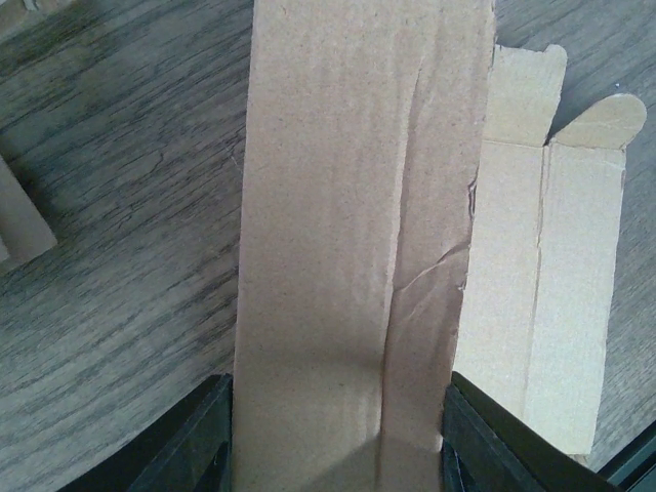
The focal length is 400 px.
Looking at this photo, what's the depth of the point at (x=523, y=152)? Answer: Roughly 213 millimetres from the viewpoint.
Looking at this photo, what's the depth of the point at (x=110, y=74)? Answer: Roughly 160 millimetres from the viewpoint.
Looking at this photo, what's the depth of the point at (x=160, y=37)? Answer: Roughly 163 millimetres from the viewpoint.
Looking at this photo, what's the depth of the point at (x=613, y=293)? Answer: Roughly 236 millimetres from the viewpoint.
Looking at this photo, what's the depth of the point at (x=310, y=293)? Answer: Roughly 83 millimetres from the viewpoint.
